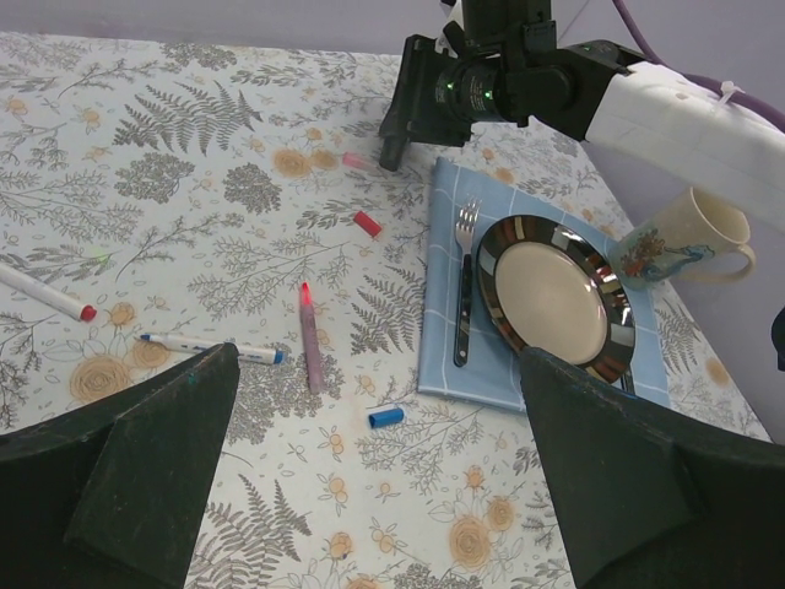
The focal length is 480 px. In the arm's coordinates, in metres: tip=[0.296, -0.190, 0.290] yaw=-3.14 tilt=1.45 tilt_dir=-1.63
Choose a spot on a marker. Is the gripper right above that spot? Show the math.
Marker: at (22, 282)
Where the gripper would land: (236, 495)
Offset right in the image ≈ -0.182 m
Offset up in the image ≈ 0.134 m
Image right, in the arm's axes = (cos(yaw), sin(yaw)) = (cos(-3.14), sin(-3.14)) = (-1.000, -0.002)
Image up, in the arm's axes = (-sin(yaw), cos(yaw)) = (0.002, -1.000)
Move = offset right × image right + offset up × image up = -0.182 × (-1.000, -0.002) + 0.134 × (0.002, -1.000) = (0.182, -0.134) m
New position = tip + move = (0.296, -0.190) + (0.182, -0.134) = (0.478, -0.324) m
Distance to move = √(0.182² + (-0.134)²) = 0.226 m
Lined up (within 0.02 m)? 0.226 ≥ 0.02, so no
